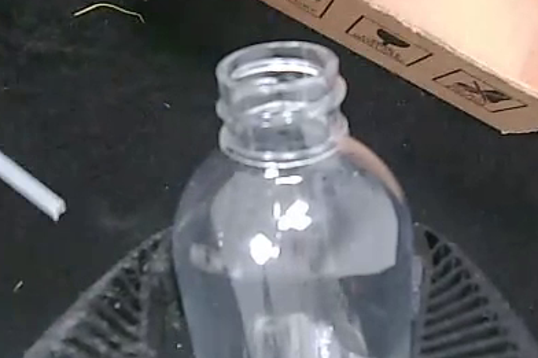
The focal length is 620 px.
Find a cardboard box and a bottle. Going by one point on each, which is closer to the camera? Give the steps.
Cardboard box: at (324, 2), depth ≈ 18.1 cm
Bottle: at (297, 246), depth ≈ 10.7 cm
Compare the depths: 10.7 < 18.1
Closer to the camera: bottle
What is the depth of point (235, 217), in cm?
11.0
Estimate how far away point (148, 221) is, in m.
0.209
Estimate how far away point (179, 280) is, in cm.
11.8
